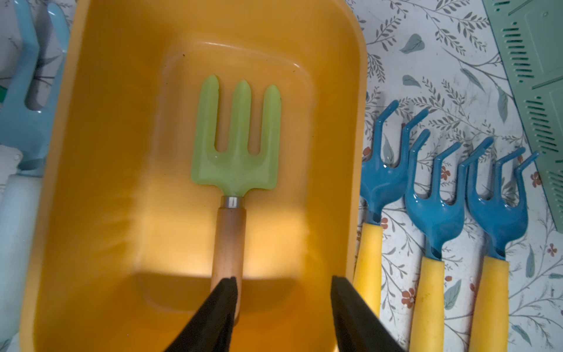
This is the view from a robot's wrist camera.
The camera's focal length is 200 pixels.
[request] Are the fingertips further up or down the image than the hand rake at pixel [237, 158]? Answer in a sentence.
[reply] In the image, the fingertips appear further down.
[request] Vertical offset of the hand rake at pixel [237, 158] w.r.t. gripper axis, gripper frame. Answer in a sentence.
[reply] Aligning the fingers with the hand rake at pixel [237, 158], as seen in the wrist camera, takes a vertical move of 2.5 cm up.
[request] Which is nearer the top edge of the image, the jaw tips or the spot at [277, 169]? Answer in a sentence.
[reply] The spot at [277, 169] is nearer the top of the image than the jaw tips.
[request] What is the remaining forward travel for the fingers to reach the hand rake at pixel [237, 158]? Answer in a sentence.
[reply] Ignoring sideways offset, the hand rake at pixel [237, 158] is ahead of the fingertips along the gripper's pointing direction by 9.1 cm.
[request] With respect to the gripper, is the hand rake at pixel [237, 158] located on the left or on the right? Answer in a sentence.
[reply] Relative to my fingers, the hand rake at pixel [237, 158] is on my left.
